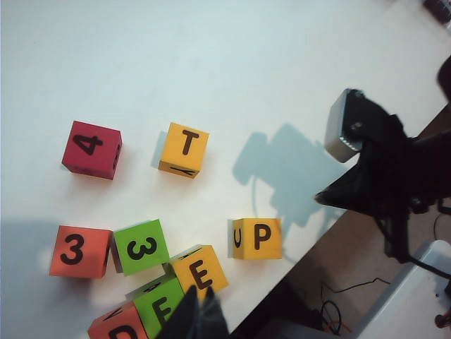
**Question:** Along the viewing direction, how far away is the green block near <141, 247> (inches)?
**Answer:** 14.0

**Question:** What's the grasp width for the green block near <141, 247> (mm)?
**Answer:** 51

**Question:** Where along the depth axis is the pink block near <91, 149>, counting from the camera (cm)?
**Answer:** 36.1

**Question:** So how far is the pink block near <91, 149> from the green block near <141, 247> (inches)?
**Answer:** 4.9

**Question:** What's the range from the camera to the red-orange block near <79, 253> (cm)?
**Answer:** 33.8

